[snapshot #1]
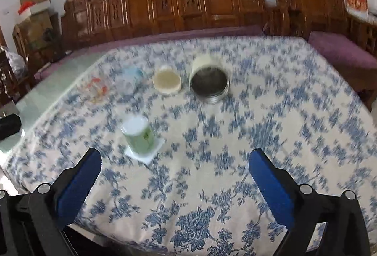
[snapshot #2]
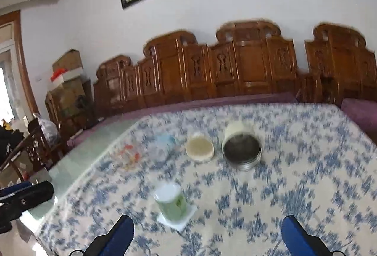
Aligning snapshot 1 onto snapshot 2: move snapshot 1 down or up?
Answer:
Down
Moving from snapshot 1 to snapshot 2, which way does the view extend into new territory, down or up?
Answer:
Up
